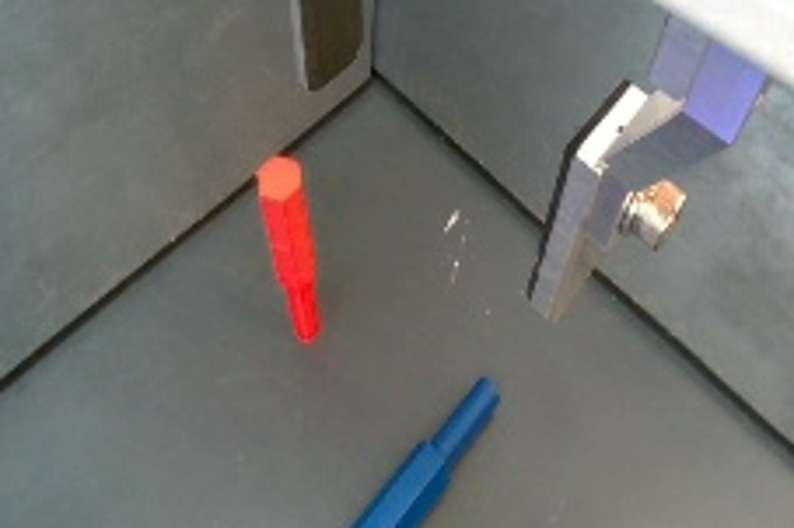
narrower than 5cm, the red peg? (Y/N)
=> Y.
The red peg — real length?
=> around 10.0cm
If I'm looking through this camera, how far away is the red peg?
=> Depth: 27.6cm.
